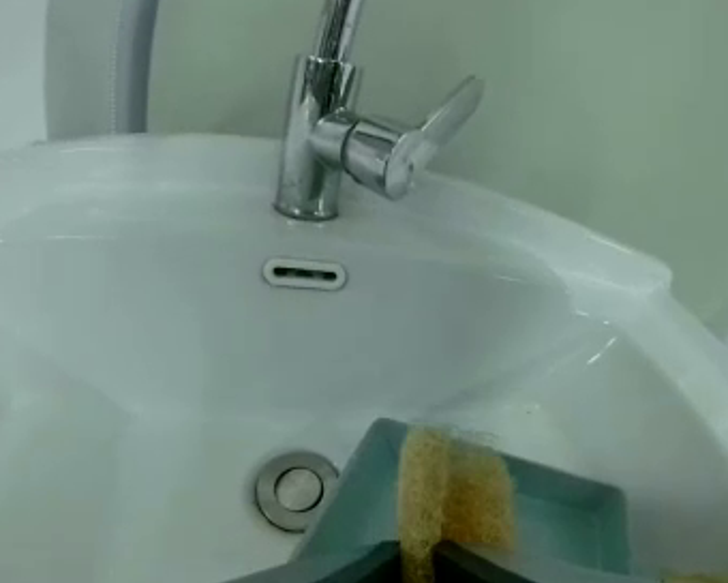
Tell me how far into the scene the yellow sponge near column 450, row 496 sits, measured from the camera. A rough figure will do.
9 centimetres

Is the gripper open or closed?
The gripper is closed on something it is holding.

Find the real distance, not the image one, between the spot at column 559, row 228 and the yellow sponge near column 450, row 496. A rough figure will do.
34 centimetres

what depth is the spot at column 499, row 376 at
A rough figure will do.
28 centimetres

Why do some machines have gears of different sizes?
Different gear sizes let a machine trade speed for turning force.

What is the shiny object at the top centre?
A chrome tap

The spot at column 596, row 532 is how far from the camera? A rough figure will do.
15 centimetres

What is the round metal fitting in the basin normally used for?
Draining or holding water

